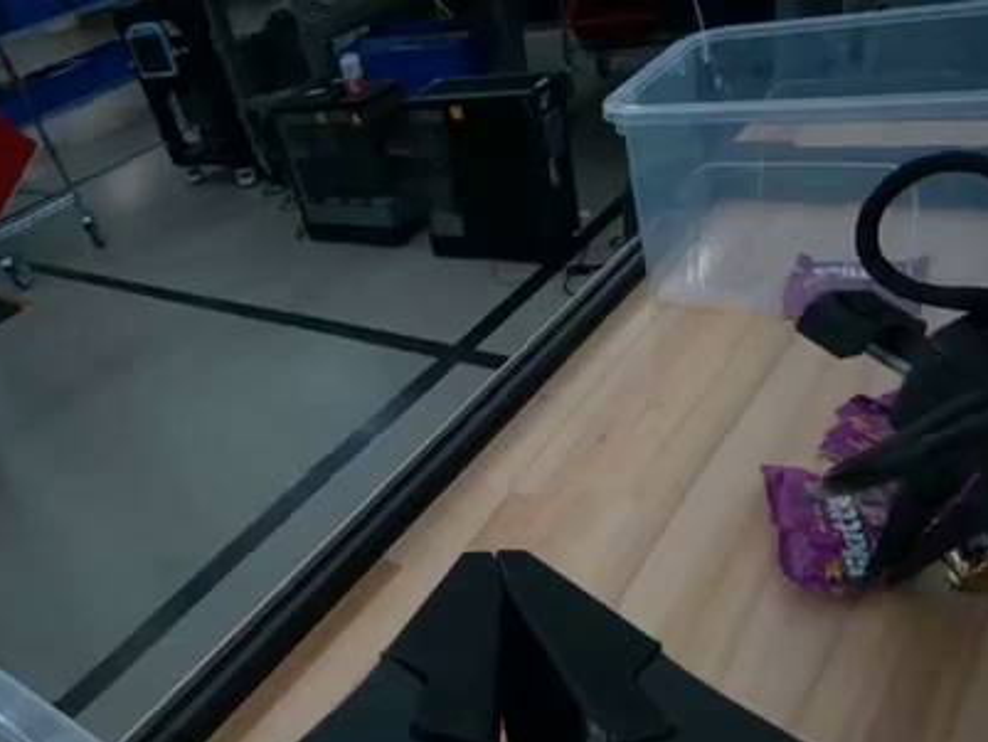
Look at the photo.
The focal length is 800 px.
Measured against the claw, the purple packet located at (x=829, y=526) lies right.
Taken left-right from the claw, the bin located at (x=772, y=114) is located 19.3 cm to the right.
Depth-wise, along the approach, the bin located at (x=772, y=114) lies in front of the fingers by 39.5 cm.
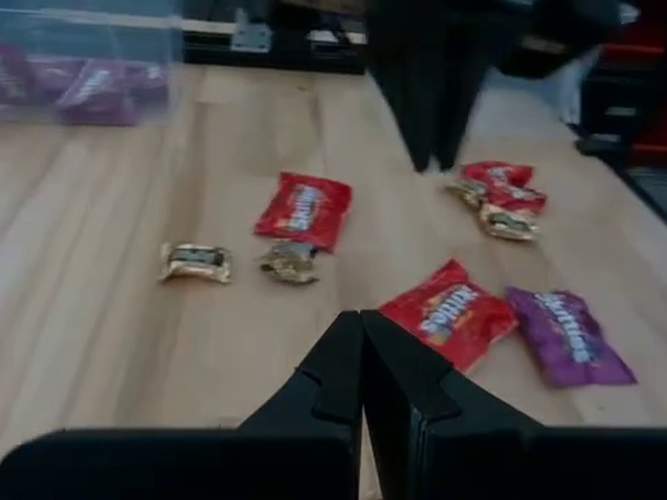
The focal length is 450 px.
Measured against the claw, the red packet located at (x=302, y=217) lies left.
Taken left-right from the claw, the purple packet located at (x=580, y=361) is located 16.9 cm to the right.
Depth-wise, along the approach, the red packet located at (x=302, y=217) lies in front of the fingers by 26.6 cm.
